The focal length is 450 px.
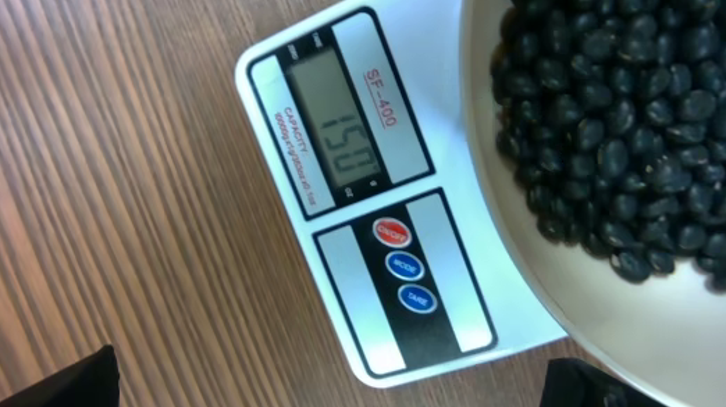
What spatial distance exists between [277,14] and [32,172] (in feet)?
0.451

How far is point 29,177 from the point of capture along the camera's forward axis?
0.204m

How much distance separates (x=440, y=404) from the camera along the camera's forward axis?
0.206 meters

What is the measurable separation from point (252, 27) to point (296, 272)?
0.109 metres

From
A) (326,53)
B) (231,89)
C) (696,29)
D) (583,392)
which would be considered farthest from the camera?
(231,89)

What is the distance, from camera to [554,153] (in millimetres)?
141

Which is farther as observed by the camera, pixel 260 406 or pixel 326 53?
pixel 260 406

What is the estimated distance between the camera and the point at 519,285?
175mm

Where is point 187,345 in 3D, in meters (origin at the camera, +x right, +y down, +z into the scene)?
(-0.084, 0.068, 0.208)

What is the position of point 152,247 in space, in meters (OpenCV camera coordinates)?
(-0.098, 0.021, 0.204)

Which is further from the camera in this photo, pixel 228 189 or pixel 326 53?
pixel 228 189

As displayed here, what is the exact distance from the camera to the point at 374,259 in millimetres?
181

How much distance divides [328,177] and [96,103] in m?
0.115

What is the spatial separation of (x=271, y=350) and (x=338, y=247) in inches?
2.54

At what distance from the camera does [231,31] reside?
0.192 meters

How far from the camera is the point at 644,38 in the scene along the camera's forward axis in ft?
0.422

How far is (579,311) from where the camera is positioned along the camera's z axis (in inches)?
4.63

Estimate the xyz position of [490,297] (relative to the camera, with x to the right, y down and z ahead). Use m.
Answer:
(0.049, 0.037, 0.177)

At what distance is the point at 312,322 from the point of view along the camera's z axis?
20.4 cm

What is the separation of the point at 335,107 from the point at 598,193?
3.75 inches

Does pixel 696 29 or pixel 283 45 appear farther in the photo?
pixel 283 45

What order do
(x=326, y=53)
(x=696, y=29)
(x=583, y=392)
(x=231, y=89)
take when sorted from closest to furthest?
(x=583, y=392) → (x=696, y=29) → (x=326, y=53) → (x=231, y=89)

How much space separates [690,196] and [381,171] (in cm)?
9.7
